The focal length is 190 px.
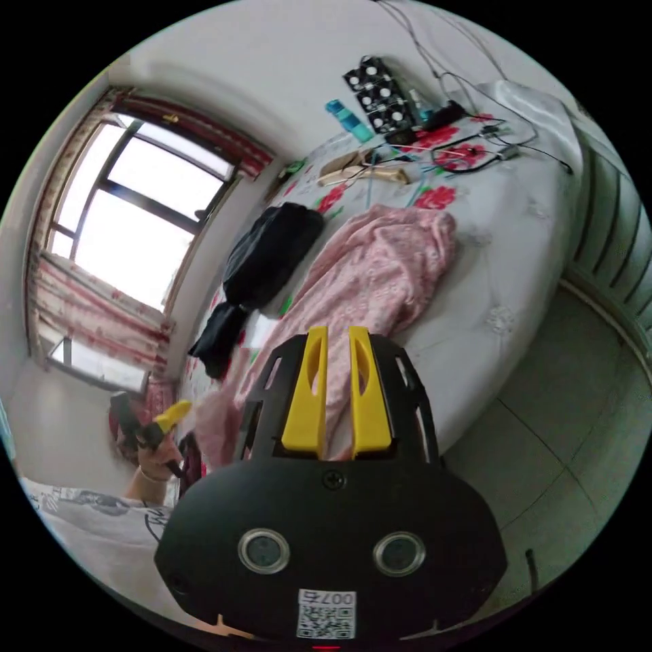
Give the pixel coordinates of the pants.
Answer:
[379, 272]

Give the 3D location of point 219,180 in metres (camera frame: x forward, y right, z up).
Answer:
(1.592, -1.264, 1.775)

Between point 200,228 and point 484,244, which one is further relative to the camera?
point 200,228

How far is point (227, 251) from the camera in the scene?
1777 mm

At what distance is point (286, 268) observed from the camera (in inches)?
23.63

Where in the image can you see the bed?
[516, 272]

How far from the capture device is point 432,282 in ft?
0.822

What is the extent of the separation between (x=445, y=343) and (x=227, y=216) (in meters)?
2.190

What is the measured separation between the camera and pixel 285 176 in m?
1.517

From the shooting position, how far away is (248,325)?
2.517ft

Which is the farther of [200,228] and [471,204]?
[200,228]

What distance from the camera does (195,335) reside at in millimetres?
1887

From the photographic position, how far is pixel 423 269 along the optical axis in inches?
9.87

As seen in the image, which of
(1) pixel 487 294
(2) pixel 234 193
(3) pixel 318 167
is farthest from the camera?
(2) pixel 234 193

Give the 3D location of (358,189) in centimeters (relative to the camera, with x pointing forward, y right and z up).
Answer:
(52.5, 10.3, 47.7)

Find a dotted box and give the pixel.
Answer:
[379, 87]

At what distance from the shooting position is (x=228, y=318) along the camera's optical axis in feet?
2.540

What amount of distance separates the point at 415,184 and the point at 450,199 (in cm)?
12.9

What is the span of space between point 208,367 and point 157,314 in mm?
1638

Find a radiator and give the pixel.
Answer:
(612, 224)

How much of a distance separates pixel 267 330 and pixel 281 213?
1.266 feet
